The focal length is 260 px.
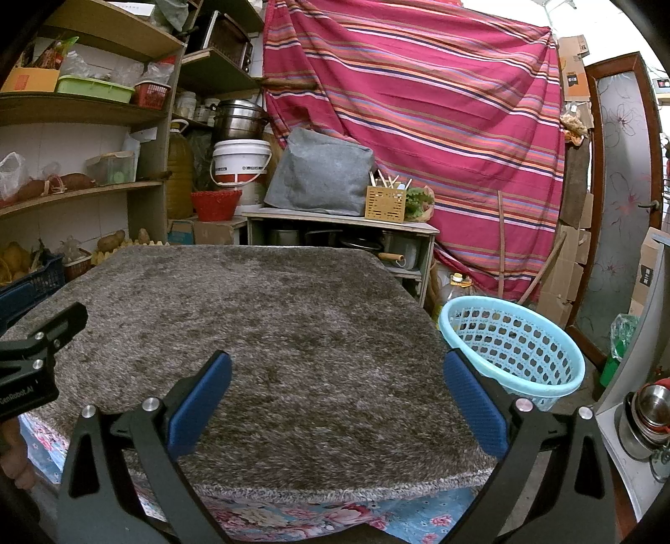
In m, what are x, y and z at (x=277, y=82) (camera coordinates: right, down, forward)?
(-0.326, -1.083, 1.122)

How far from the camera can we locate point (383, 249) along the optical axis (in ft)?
3.489

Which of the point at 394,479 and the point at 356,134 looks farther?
the point at 356,134

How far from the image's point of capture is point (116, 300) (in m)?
0.320

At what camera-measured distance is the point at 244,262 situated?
21.39 inches

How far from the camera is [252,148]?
1.066m

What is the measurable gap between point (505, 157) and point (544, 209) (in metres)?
0.426

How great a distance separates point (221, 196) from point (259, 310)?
775 mm

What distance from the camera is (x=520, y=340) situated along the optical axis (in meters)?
0.381

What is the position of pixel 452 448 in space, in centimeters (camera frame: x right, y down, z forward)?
(9.0, 13.4, 15.1)

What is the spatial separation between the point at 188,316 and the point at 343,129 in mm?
1221

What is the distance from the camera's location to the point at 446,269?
4.480ft

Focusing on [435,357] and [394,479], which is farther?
[435,357]

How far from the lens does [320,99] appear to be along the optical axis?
3.710 feet

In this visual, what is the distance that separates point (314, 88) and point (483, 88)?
93.2 cm

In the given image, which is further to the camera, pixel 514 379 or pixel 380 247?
pixel 380 247

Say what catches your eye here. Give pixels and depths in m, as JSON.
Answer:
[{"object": "striped curtain", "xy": [419, 125], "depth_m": 1.130}, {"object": "light blue perforated basket", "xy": [515, 351], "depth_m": 0.384}, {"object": "low cabinet", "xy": [335, 234], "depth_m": 1.130}, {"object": "table", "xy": [260, 318], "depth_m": 0.328}]

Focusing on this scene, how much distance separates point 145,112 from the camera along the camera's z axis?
0.623m
